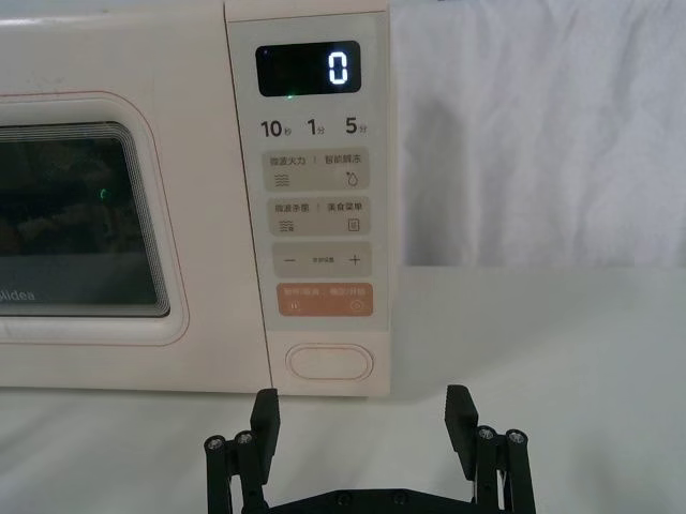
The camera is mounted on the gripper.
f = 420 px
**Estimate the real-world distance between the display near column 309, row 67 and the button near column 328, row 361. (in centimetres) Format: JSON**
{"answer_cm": 17.7}

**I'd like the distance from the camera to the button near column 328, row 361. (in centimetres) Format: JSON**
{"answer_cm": 27.8}

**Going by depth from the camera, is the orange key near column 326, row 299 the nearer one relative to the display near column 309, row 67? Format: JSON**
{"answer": false}

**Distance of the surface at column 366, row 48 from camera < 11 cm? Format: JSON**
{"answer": false}

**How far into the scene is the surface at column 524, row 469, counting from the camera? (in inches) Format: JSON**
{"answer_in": 5.1}

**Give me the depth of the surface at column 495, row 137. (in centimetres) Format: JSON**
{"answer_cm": 53.1}

